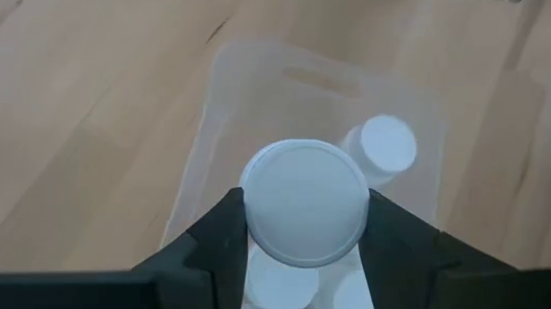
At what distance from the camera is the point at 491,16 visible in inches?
13.26

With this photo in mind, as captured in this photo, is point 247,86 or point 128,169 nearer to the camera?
point 128,169

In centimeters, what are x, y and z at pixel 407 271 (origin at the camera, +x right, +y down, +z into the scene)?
(2.6, 2.4, 6.9)

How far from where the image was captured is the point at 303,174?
0.095m

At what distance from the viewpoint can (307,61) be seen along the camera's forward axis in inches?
11.23

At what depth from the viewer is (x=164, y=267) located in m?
0.060

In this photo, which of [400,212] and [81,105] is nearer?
[400,212]

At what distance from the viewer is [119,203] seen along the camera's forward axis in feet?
0.750

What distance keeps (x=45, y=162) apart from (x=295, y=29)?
0.217m

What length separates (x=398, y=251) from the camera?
0.073 meters

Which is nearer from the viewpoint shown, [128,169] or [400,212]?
[400,212]

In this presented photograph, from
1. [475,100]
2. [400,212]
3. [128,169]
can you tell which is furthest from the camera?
[475,100]

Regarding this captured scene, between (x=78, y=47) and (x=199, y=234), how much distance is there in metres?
0.242

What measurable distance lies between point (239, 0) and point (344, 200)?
24.7 centimetres

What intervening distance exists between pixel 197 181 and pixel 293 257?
164mm

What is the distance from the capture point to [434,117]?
0.964 ft

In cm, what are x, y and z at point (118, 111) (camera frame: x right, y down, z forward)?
(-11.5, -3.2, 24.5)

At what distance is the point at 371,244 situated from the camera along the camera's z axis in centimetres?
8.8

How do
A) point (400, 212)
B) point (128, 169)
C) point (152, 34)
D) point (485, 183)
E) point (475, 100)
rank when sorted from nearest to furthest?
point (400, 212) < point (128, 169) < point (152, 34) < point (485, 183) < point (475, 100)

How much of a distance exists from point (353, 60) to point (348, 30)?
2.9 centimetres

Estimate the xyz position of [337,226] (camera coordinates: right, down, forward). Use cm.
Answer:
(1.6, 1.9, 9.2)

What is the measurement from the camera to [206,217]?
84mm

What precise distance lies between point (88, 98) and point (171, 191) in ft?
0.304
